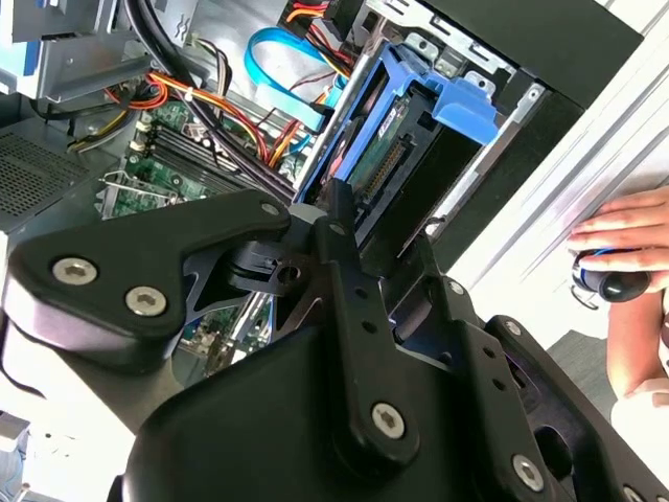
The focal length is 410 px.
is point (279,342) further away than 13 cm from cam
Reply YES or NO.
NO

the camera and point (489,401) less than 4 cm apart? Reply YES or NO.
NO

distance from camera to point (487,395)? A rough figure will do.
8 cm from the camera.

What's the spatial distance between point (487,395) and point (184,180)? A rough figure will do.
They're about 38 cm apart.

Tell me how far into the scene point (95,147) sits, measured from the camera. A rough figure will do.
Somewhere near 40 cm.

